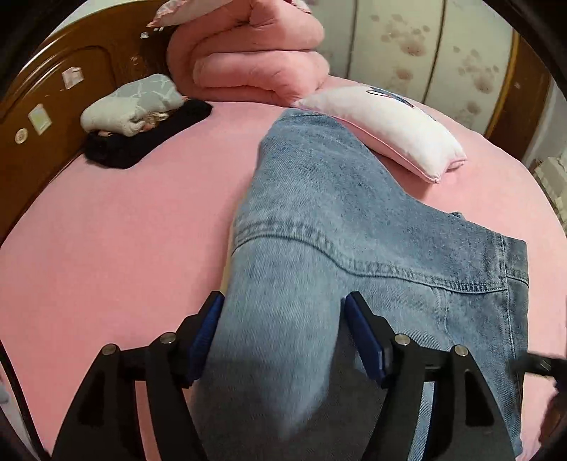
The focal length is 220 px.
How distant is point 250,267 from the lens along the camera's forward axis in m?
0.104

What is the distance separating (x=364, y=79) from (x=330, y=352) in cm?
207.3

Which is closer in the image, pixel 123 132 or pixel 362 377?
pixel 362 377

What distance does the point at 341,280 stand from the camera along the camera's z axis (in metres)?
0.120

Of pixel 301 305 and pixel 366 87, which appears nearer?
pixel 301 305

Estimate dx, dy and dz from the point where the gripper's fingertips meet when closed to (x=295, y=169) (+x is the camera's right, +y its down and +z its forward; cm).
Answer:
(1.0, -8.4, 1.7)

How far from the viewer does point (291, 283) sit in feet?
0.325

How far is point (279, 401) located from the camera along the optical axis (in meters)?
0.070

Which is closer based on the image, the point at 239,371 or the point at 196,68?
the point at 239,371

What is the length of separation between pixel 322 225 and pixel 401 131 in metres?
0.379

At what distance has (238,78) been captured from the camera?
56.2 centimetres

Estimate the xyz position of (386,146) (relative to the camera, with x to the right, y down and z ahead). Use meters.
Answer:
(0.208, -0.187, 0.368)

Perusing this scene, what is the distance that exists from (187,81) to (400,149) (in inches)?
31.81

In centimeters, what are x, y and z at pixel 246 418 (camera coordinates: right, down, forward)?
(-1.4, 7.1, 6.5)

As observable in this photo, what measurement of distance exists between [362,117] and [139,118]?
58.6 centimetres

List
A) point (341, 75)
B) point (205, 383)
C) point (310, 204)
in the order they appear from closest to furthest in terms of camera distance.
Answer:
point (205, 383)
point (310, 204)
point (341, 75)

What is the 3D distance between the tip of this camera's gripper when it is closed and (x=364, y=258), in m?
0.060

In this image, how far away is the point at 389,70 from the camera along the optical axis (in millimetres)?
1223

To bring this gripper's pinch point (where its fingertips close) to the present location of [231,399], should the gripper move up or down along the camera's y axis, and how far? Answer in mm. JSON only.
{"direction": "down", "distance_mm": 29}

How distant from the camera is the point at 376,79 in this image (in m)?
1.357

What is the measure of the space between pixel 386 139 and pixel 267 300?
414 millimetres

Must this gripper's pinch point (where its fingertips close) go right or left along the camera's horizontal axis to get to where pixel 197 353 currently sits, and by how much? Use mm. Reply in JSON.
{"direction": "left", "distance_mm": 33}

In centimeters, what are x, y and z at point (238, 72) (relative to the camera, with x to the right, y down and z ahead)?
(-14.2, -54.6, 54.6)

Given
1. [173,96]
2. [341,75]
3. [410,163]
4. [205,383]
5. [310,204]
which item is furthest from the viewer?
[341,75]

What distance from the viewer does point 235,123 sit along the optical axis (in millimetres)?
485

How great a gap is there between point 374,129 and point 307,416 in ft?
1.527

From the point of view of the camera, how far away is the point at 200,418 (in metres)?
0.066
